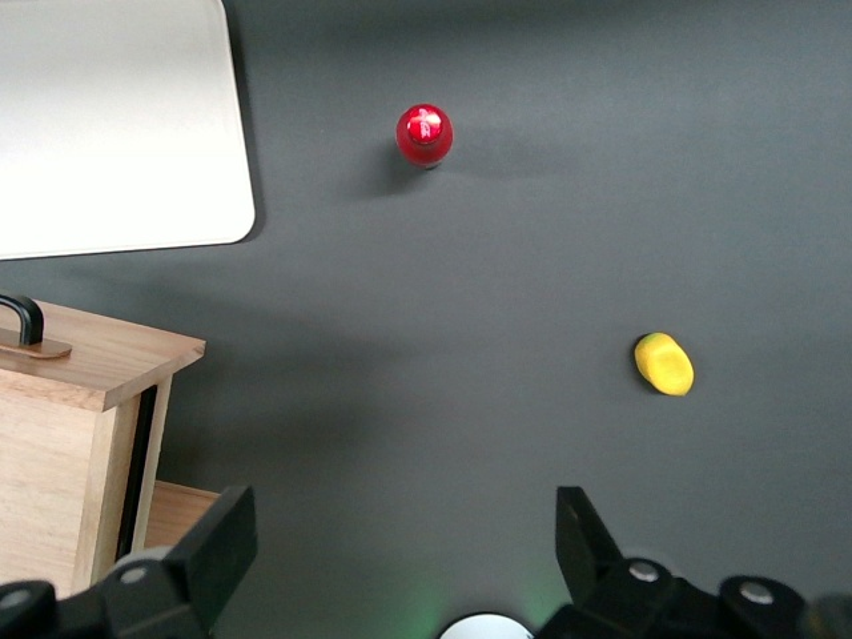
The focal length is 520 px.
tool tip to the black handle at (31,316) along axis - 0.192 meters
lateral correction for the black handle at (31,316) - left
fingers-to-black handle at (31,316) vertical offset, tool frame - 0.031 meters up
